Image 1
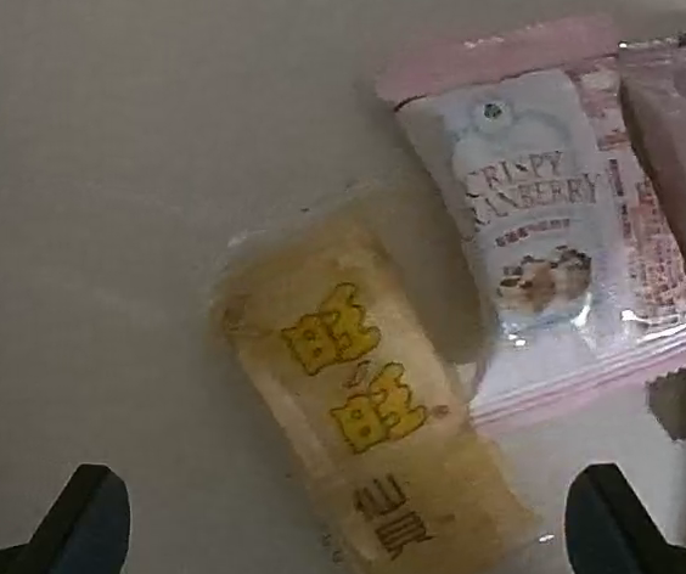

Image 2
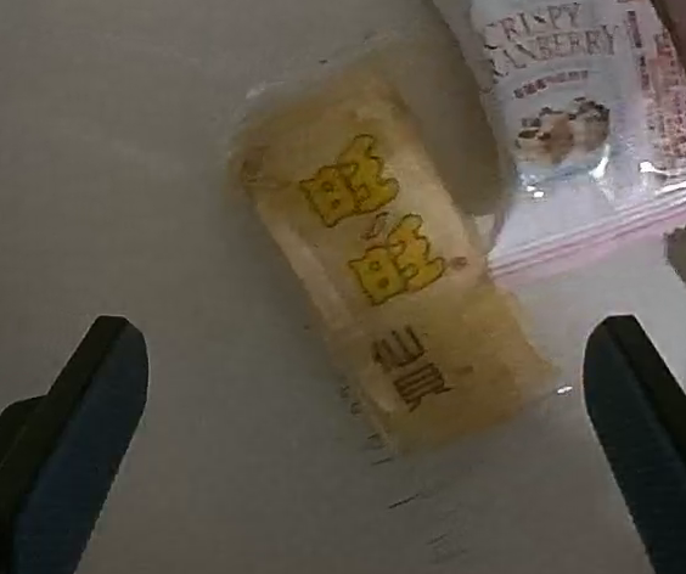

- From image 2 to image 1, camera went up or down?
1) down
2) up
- 2) up
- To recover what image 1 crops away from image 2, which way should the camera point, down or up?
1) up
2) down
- 2) down
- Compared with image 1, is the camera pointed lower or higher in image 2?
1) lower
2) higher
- 1) lower
